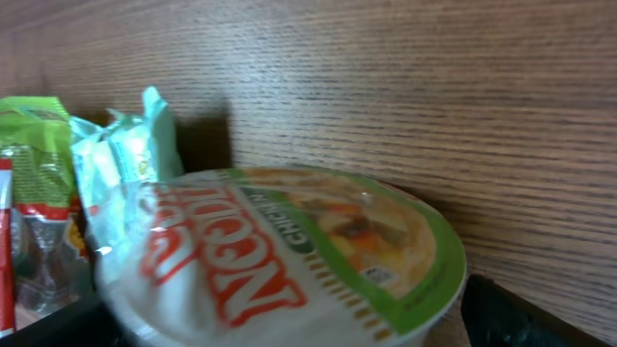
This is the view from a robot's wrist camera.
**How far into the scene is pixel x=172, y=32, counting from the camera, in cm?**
16.8 cm

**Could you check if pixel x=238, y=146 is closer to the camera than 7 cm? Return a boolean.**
false

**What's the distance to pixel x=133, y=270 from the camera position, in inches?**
2.7 in

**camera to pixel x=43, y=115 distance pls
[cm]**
19.9 cm

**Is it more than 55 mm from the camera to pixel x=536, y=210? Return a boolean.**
true

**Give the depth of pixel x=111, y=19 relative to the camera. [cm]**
18.8 cm

